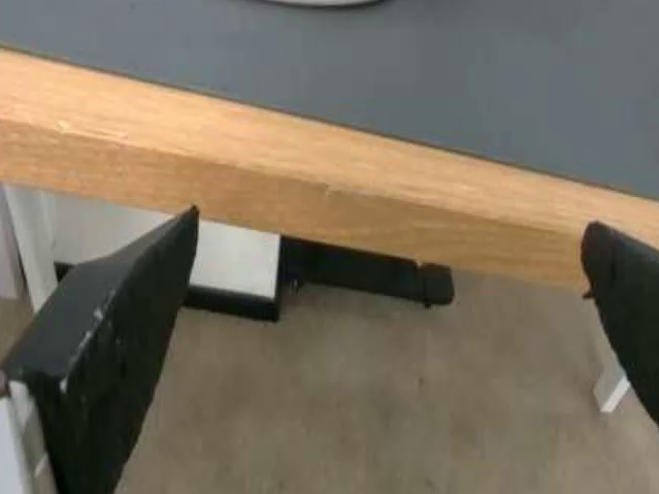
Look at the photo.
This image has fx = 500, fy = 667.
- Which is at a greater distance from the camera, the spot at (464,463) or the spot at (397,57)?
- the spot at (464,463)
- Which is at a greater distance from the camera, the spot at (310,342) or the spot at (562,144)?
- the spot at (310,342)
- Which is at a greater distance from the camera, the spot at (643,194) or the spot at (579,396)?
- the spot at (579,396)
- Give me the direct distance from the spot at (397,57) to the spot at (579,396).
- approximately 112.6 cm
